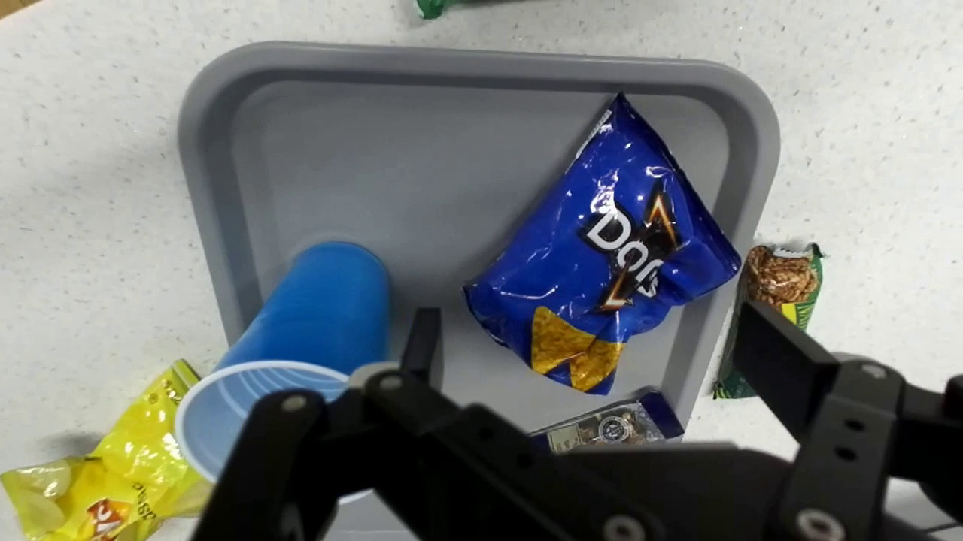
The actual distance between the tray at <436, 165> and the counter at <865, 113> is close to 0.231 m.
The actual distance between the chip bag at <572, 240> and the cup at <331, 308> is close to 0.121 m.
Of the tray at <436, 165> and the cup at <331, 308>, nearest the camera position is the cup.
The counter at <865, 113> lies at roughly 0.293 m from the camera.
